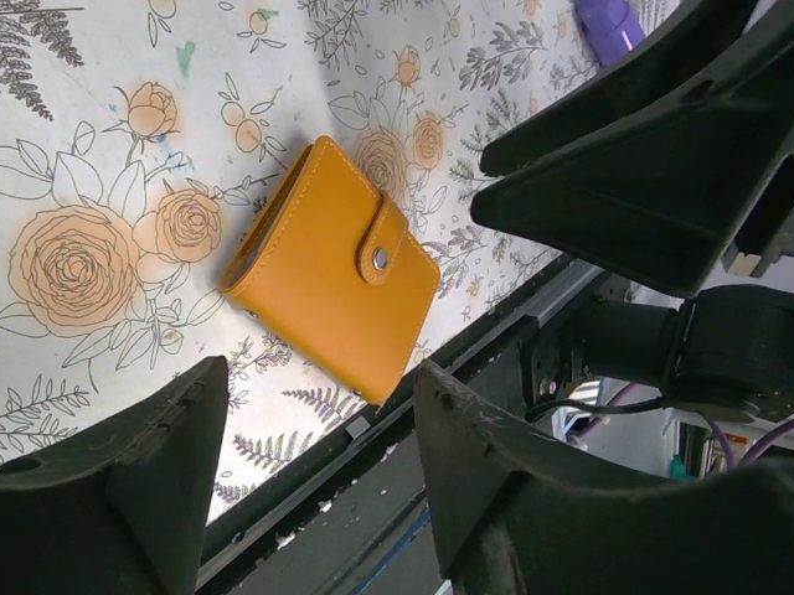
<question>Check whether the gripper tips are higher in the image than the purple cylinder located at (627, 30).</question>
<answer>No.</answer>
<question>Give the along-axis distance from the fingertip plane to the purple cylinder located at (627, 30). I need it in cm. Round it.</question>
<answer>31cm.</answer>
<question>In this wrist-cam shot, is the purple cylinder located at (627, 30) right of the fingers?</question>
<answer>yes</answer>
